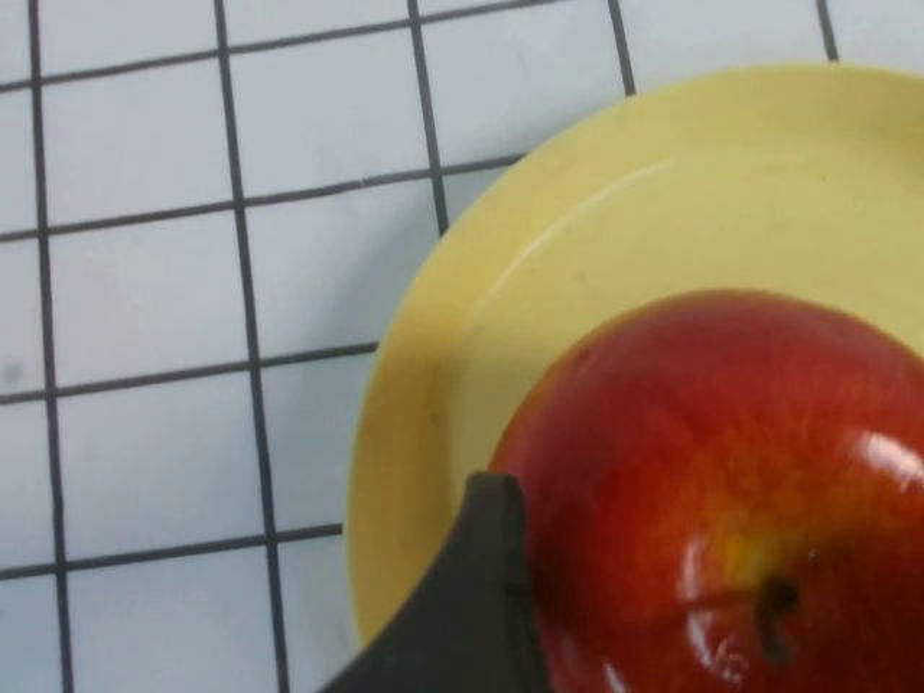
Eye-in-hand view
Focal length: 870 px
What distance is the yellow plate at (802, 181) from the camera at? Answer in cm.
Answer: 19.6
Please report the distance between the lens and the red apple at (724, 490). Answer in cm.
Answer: 10.9
